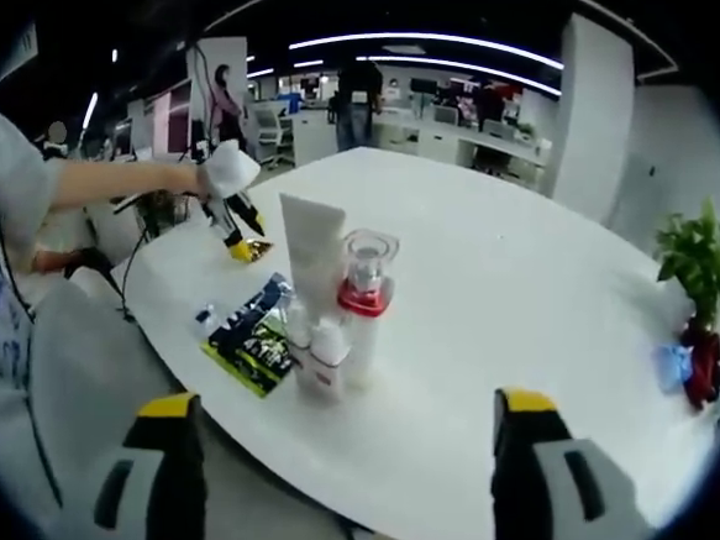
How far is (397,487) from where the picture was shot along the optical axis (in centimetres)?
17.0

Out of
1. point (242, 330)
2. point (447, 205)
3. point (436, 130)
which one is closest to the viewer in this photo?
point (242, 330)

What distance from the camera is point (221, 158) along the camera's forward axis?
29.3cm

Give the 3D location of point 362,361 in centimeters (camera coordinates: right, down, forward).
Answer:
(0.3, 8.3, 22.5)

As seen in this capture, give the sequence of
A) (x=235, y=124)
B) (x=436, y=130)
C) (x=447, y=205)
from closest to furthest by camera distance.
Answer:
(x=447, y=205) < (x=436, y=130) < (x=235, y=124)

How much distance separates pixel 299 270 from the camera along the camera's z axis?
0.684ft

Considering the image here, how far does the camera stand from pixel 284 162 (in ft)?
10.999

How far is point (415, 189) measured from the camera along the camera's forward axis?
28.61 inches

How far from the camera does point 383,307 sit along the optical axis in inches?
7.40

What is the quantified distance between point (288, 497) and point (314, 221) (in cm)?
24.4

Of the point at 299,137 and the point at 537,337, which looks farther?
the point at 299,137

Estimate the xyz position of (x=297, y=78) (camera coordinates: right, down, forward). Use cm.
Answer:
(-123.7, -398.4, 418.6)

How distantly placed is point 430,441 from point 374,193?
1.984 feet

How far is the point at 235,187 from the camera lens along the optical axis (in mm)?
325

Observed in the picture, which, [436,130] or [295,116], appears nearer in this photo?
[436,130]

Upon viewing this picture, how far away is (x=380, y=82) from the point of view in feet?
6.550

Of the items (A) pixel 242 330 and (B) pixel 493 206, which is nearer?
(A) pixel 242 330

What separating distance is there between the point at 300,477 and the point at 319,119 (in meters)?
3.090

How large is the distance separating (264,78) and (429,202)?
5.593 meters

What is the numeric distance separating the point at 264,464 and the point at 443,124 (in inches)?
146.07

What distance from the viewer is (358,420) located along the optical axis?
0.226 m

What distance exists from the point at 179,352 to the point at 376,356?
0.835 ft

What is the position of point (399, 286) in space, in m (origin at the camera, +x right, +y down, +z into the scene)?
(0.060, 0.024, 0.389)
